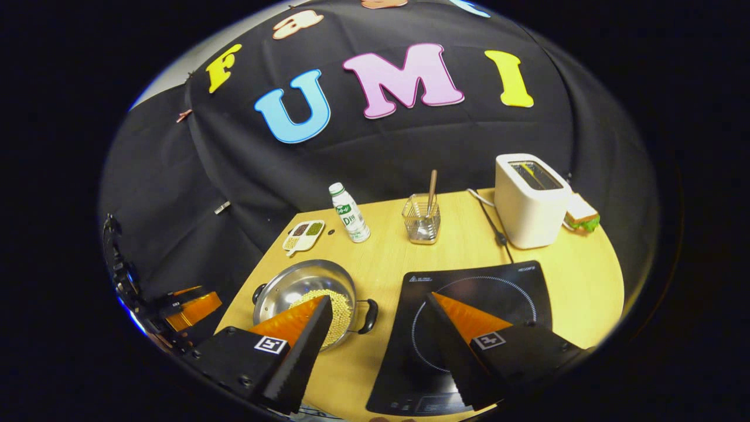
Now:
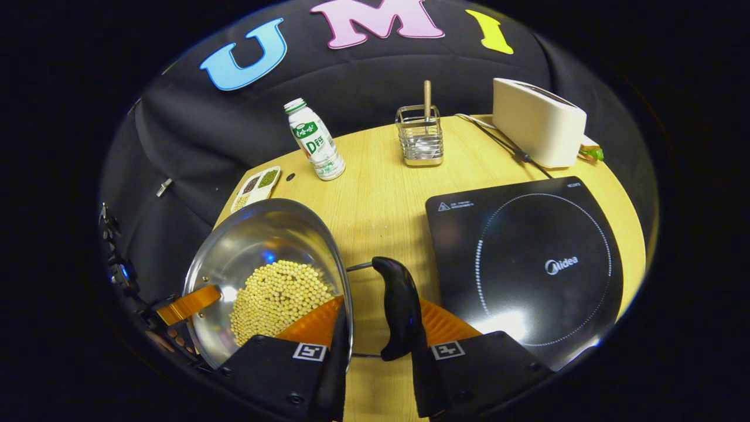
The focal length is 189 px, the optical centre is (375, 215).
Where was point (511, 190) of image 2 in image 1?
[469, 272]
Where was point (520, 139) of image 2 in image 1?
[506, 220]
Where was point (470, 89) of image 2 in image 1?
[486, 157]
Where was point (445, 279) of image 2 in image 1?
[398, 319]
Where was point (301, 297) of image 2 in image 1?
hidden
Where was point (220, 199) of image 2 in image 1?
[270, 229]
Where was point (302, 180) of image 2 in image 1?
[338, 238]
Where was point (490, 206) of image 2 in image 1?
[443, 283]
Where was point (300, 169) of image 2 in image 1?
[339, 227]
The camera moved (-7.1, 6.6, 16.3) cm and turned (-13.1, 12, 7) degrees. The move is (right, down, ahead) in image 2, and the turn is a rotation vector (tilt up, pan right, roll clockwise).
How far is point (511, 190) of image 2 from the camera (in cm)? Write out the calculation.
Same point in image 1: (469, 272)
Lens distortion: too large to triangulate
Depth by eye ~ 19.5 cm
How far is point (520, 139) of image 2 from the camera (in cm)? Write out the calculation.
Same point in image 1: (506, 220)
Lens distortion: too large to triangulate
Depth by eye ~ 27.6 cm
